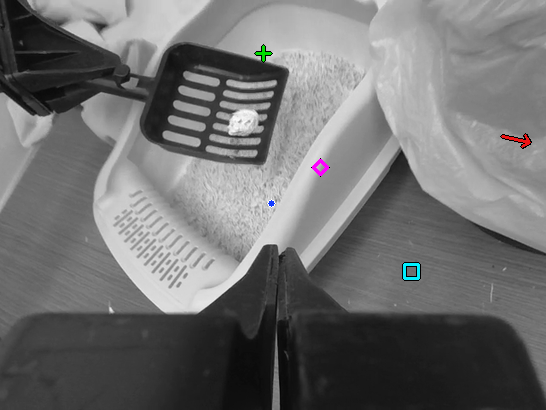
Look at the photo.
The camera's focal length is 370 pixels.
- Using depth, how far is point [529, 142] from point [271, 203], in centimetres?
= 27.6
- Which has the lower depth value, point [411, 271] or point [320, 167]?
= point [320, 167]
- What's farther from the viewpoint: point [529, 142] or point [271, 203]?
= point [271, 203]
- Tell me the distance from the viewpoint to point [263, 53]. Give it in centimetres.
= 50.5
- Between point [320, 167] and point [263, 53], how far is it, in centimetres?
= 29.1
